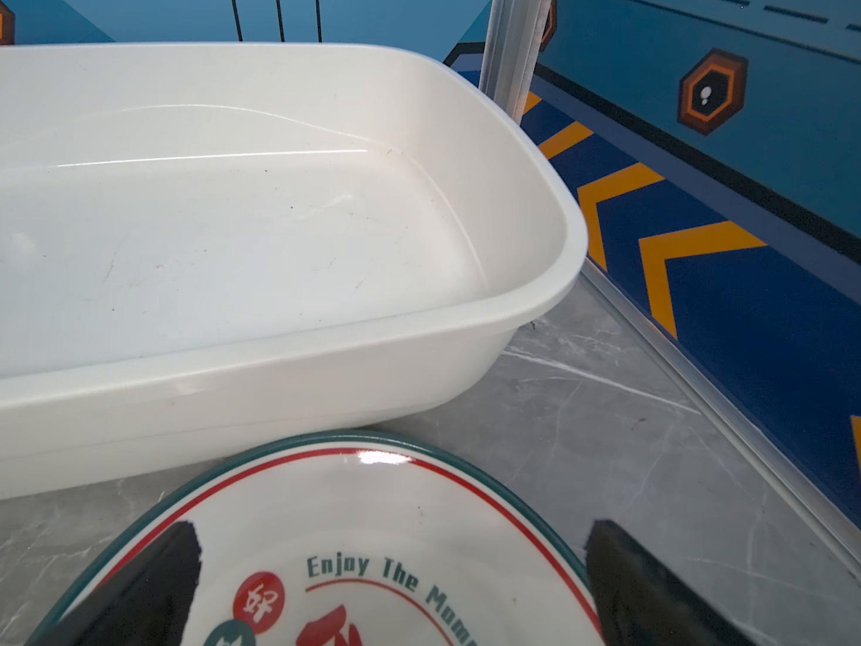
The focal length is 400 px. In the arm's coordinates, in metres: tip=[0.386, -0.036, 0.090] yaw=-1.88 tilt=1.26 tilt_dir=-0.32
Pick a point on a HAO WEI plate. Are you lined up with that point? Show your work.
HAO WEI plate: at (378, 564)
Where the gripper would land if it went straight down: (381, 616)
Offset right in the image ≈ -0.001 m
Offset up in the image ≈ 0.016 m
Image right, in the arm's axes = (cos(yaw), sin(yaw)) = (cos(-1.88), sin(-1.88)) = (-0.304, -0.953)
Image up, in the arm's axes = (-sin(yaw), cos(yaw)) = (0.953, -0.304)
Move = offset right × image right + offset up × image up = -0.001 × (-0.304, -0.953) + 0.016 × (0.953, -0.304) = (0.016, -0.004) m
Goal = tip + move = (0.386, -0.036) + (0.016, -0.004) = (0.402, -0.040) m
Length of the move = √(0.016² + (-0.004)²) = 0.016 m
Lined up (within 0.02 m)? 0.016 < 0.02, so yes
